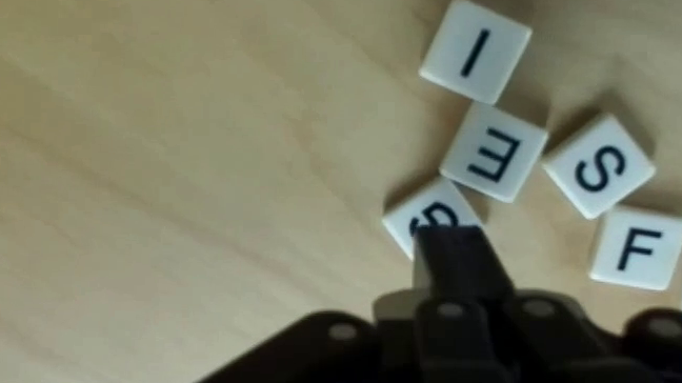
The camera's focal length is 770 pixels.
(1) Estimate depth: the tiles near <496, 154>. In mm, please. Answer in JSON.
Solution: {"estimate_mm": 175}
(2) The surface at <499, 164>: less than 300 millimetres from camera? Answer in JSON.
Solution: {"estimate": true}
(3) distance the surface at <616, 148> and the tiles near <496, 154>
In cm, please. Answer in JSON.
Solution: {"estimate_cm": 2.6}
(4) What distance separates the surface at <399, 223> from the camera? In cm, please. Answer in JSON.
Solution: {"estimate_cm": 18.3}
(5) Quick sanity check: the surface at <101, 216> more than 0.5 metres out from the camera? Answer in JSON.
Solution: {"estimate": false}
